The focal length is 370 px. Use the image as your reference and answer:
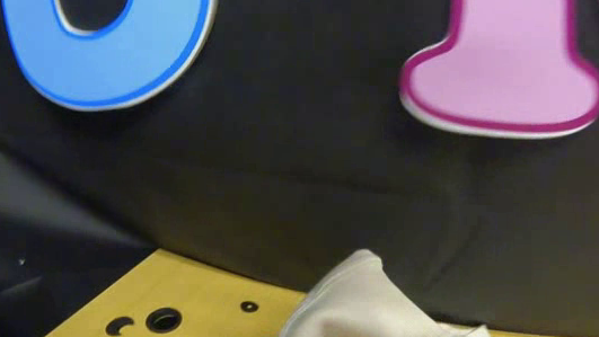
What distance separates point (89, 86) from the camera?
27.6 cm

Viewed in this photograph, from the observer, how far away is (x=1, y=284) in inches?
21.73

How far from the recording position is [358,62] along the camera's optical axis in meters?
0.207

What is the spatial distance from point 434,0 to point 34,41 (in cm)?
34.9

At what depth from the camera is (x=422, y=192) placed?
0.252 metres

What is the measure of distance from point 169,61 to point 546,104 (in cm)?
25.0

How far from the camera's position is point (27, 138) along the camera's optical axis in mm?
405

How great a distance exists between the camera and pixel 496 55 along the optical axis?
0.546 feet

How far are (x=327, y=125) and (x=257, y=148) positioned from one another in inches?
2.63

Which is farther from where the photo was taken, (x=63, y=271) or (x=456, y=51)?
(x=63, y=271)

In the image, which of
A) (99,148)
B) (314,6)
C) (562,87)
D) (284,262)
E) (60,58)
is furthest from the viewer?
(284,262)

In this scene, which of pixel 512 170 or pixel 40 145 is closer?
pixel 512 170

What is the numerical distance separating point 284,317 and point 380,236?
0.230 m

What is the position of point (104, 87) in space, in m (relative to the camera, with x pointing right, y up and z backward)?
(-0.166, 0.082, -0.272)

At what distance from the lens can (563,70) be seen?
15.4 cm

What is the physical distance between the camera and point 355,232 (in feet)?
1.039

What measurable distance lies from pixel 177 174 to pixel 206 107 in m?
0.115

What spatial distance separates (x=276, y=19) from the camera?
20.8 cm

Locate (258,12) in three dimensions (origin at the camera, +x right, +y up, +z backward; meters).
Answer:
(-0.025, 0.112, -0.209)

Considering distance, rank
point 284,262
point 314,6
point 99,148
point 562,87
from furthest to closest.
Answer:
point 284,262, point 99,148, point 314,6, point 562,87

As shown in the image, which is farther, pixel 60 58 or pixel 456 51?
pixel 60 58

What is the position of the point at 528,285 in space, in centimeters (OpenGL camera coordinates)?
(22.2, -12.4, -28.2)

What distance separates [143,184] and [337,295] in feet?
1.031
